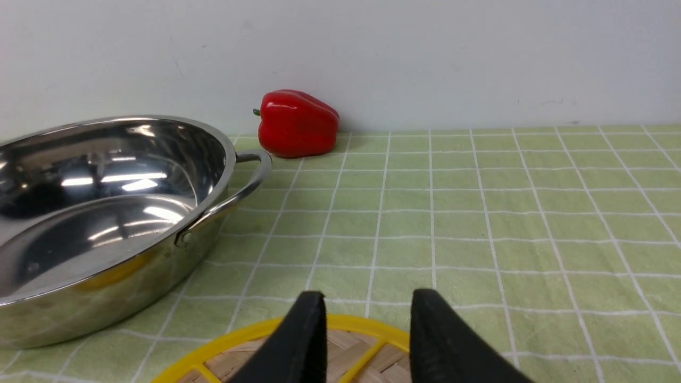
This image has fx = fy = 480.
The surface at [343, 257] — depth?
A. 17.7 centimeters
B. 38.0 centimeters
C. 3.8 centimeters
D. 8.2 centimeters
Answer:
B.
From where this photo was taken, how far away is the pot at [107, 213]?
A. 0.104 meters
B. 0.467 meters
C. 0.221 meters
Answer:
B.
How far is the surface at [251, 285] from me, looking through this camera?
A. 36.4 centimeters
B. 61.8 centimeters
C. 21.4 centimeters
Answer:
A.
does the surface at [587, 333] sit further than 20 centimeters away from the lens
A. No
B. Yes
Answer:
B.
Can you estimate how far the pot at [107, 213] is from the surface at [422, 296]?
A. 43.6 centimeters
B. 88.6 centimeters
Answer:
A.
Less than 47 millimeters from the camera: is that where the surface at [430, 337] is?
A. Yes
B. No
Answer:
B.
